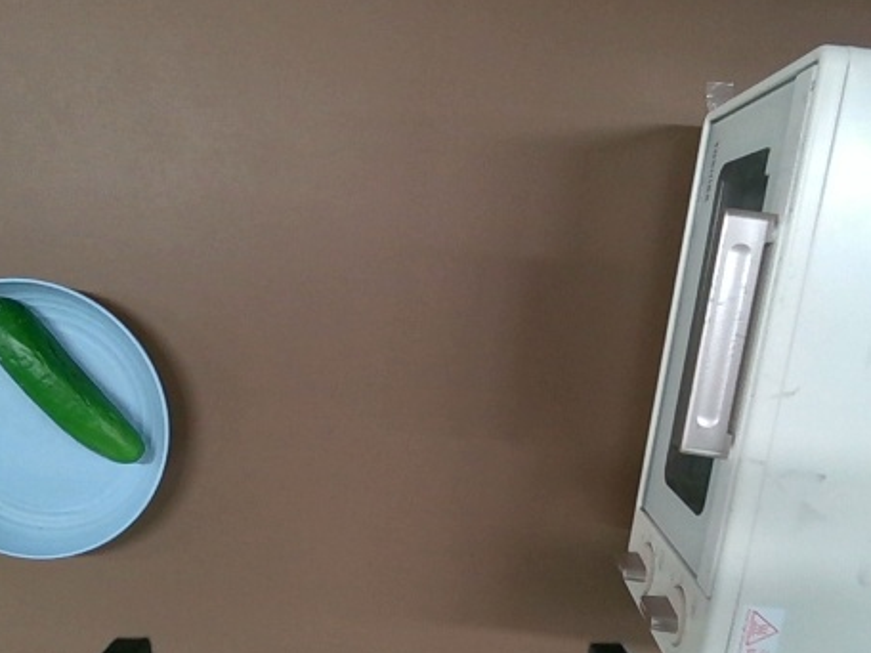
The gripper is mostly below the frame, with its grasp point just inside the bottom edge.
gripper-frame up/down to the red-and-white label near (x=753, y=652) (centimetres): 12 down
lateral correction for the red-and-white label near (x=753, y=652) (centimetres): 19 right
